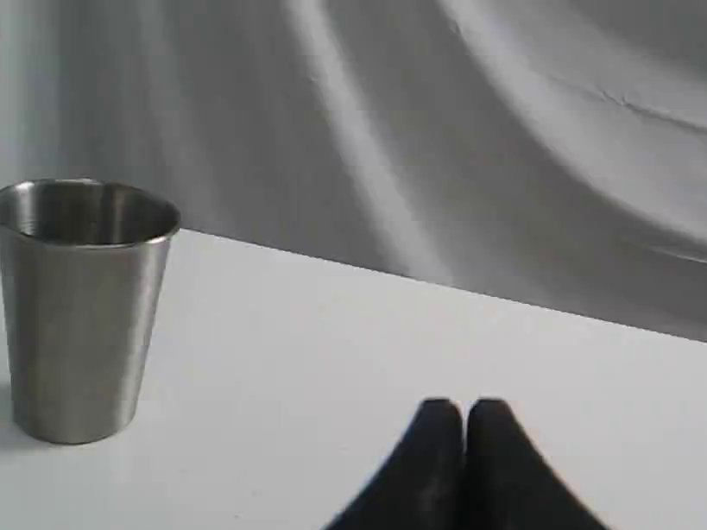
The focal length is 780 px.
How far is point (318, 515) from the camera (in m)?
0.421
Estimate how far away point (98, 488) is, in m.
0.403
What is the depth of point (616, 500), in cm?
49.5
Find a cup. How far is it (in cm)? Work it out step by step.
Location: (85, 230)
Endpoints: (78, 179), (113, 433)
Apparent size = sqrt((113 - 78)^2 + (433 - 179)^2) = 256 px
Physical size: about 14.1 cm
Distance = focal length * physical size / apparent size = 780 * 14.1 / 256 = 43.0 cm
